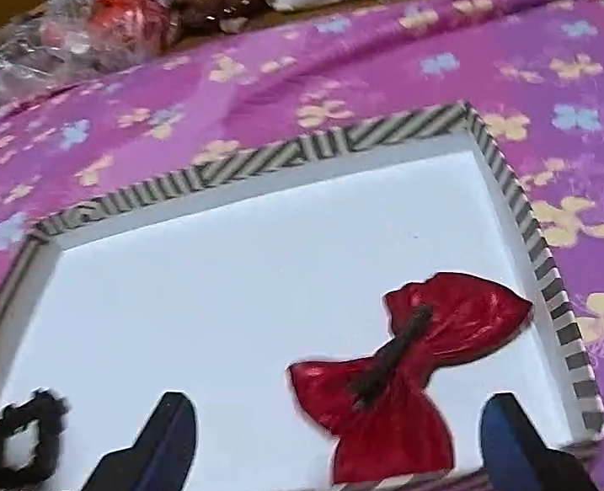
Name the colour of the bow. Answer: Dark red
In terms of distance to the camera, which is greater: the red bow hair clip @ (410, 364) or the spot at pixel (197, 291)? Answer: spot at pixel (197, 291)
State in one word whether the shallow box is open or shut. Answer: Open
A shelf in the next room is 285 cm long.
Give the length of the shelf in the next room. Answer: 285 cm
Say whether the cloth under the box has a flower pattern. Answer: Yes, it does
